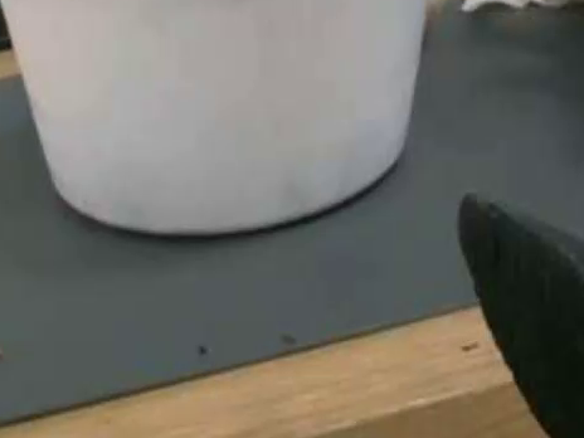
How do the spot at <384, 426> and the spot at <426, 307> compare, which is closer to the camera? the spot at <384, 426>
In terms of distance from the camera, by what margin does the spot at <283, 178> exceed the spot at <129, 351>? 0.046 m
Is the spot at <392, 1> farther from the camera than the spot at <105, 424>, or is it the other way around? the spot at <392, 1>
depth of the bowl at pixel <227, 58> 0.222 m
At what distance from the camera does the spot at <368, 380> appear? 0.201 m
